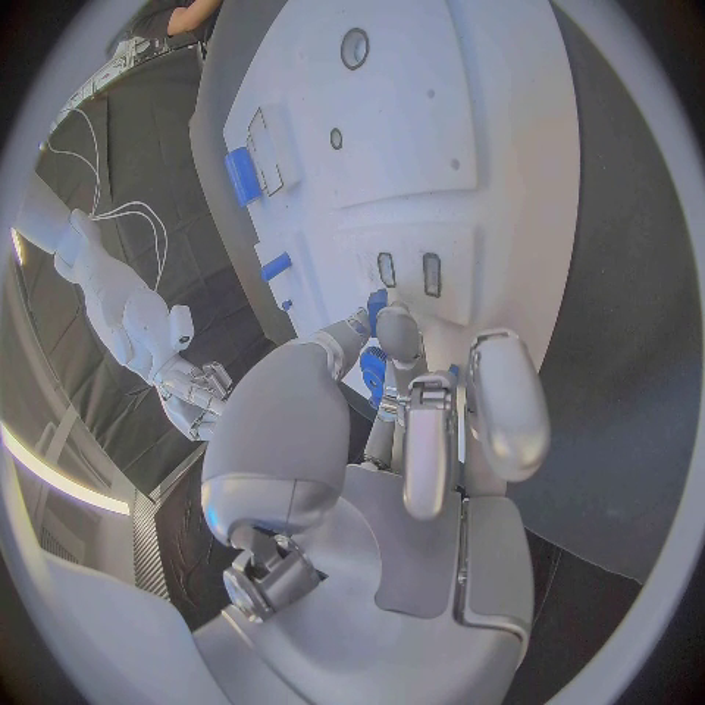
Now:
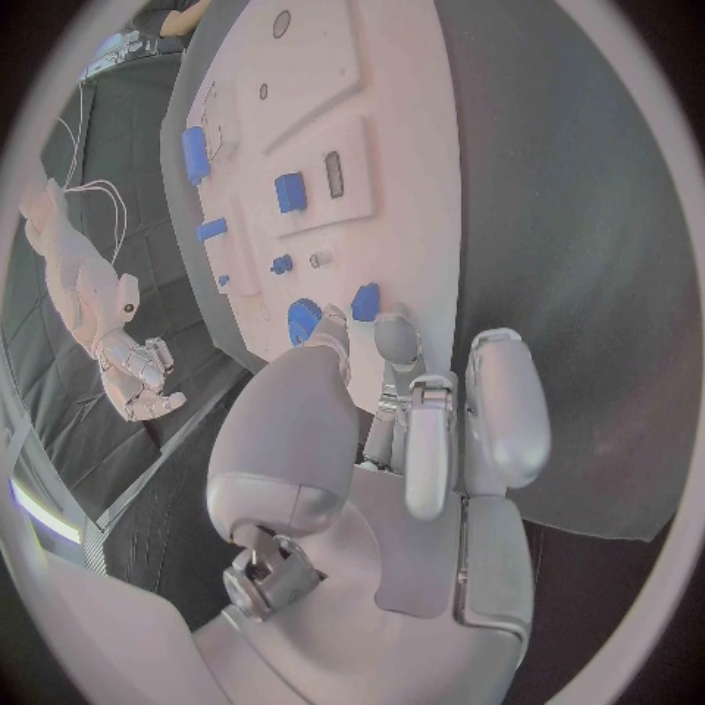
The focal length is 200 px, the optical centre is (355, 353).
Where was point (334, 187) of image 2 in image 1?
[429, 285]
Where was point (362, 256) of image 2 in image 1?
[448, 343]
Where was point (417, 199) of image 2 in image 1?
[512, 324]
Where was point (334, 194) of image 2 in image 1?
[428, 291]
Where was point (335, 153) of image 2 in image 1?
[436, 256]
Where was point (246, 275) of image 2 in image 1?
[315, 311]
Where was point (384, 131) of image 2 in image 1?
[492, 250]
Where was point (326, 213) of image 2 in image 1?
[417, 302]
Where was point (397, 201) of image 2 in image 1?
[492, 318]
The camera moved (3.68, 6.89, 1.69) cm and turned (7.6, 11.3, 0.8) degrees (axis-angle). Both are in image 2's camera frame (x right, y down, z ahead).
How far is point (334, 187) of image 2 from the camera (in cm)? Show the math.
Match in image 1: (429, 285)
Lens distortion: too large to triangulate
Estimated depth ≈ 11.4 cm
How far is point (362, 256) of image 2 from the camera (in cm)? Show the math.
Match in image 1: (448, 343)
Lens distortion: too large to triangulate
Estimated depth ≈ 13.7 cm
